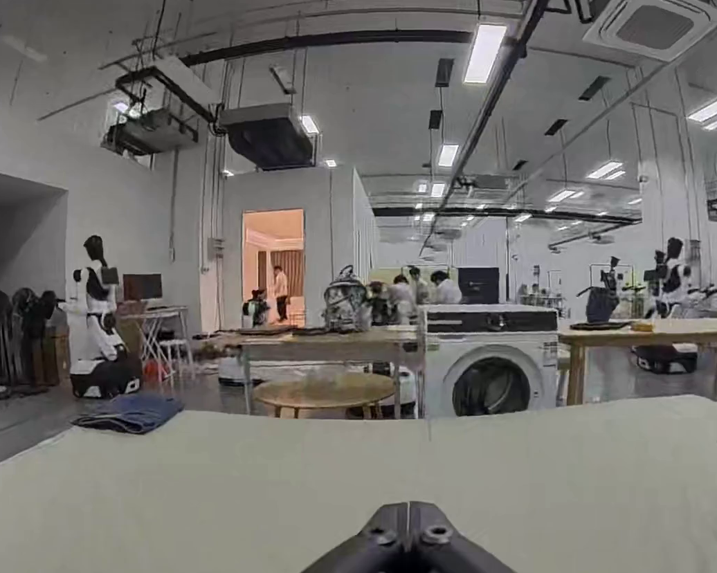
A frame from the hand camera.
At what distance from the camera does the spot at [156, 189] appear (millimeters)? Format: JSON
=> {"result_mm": 5949}
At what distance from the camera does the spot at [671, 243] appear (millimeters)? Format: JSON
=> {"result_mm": 3561}
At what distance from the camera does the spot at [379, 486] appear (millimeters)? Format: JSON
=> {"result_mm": 682}
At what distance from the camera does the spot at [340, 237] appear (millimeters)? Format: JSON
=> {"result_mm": 6662}
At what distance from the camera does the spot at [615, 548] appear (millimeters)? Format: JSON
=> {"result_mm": 395}
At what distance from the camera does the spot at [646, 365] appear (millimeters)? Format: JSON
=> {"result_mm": 3636}
